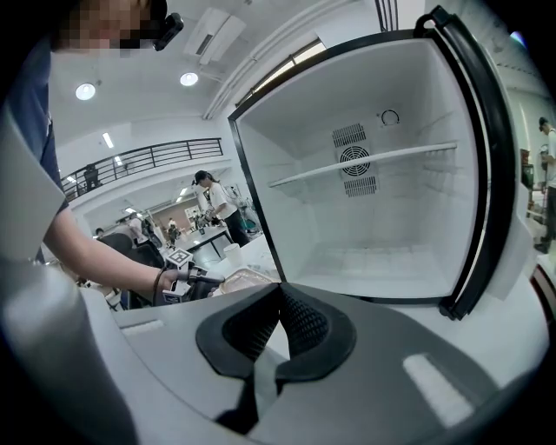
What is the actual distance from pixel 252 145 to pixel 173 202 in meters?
6.073

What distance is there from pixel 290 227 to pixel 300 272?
0.137 m

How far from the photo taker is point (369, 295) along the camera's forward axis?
0.732ft

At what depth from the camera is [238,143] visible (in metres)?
0.249

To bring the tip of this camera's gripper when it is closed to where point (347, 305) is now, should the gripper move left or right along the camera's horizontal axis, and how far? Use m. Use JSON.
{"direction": "right", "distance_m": 0.044}

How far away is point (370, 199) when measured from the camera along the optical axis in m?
0.331

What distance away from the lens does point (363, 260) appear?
0.318 metres

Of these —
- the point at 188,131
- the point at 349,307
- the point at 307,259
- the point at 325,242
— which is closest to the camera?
the point at 349,307

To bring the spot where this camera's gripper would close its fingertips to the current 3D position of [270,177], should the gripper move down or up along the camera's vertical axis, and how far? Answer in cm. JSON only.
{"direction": "up", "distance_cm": 15.2}

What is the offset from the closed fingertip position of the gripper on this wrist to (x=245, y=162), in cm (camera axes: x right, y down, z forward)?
(-6.6, -17.4, 15.1)

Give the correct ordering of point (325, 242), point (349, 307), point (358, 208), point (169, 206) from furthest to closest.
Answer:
point (169, 206), point (325, 242), point (358, 208), point (349, 307)

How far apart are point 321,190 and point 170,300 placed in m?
0.544

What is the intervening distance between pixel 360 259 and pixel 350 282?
0.088 meters

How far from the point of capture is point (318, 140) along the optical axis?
13.57 inches

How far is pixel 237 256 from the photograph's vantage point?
575 mm

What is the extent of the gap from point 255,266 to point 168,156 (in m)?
4.919

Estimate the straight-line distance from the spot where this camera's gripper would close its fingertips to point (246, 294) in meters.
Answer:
0.029

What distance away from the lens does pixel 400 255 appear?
10.79 inches

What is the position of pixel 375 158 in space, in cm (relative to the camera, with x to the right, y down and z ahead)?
(14.7, -9.4, 16.5)

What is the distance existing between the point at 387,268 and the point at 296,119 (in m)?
0.427

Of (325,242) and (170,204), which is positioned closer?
(325,242)

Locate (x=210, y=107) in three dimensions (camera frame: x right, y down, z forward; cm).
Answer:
(-245.0, -397.2, 346.1)

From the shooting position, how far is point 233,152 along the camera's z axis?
425.9cm

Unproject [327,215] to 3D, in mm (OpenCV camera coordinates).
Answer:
(156, -13, 423)

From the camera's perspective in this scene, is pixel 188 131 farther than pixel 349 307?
Yes

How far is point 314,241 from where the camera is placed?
1.532 ft
